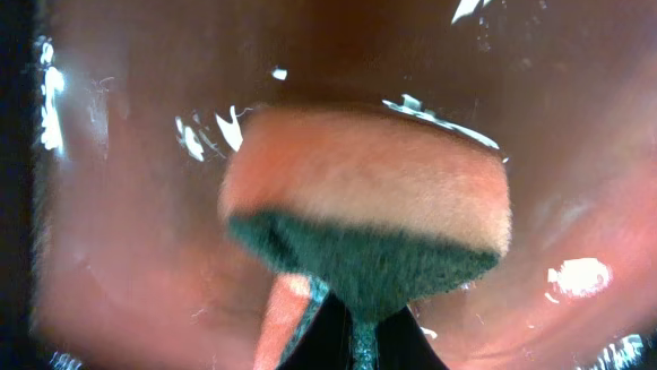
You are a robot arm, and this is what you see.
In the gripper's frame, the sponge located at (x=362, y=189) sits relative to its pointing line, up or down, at 3.1 cm up.
